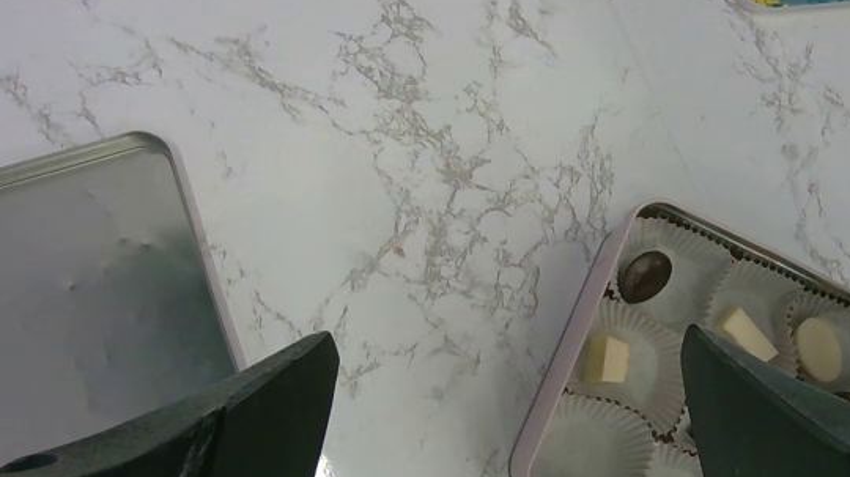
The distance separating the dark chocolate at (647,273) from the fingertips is 24.0 centimeters.
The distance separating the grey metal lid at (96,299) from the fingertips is 30.5 centimeters.
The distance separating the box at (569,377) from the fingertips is 17.6 centimeters.
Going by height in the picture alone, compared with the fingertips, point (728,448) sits lower.
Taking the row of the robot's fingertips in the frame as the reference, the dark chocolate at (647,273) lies above it.
